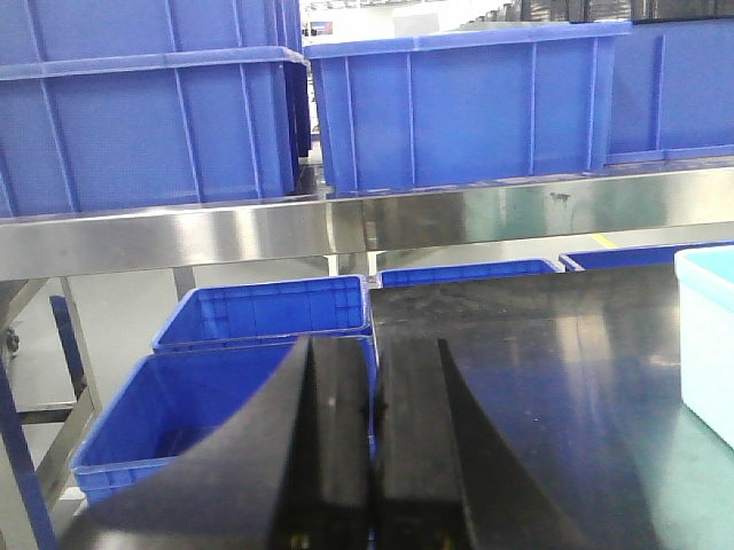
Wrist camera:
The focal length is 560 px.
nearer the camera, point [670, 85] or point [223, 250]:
point [223, 250]
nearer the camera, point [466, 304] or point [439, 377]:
point [439, 377]
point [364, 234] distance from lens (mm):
590
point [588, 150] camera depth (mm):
640
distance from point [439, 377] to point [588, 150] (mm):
608
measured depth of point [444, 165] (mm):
642
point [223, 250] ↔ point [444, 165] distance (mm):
263
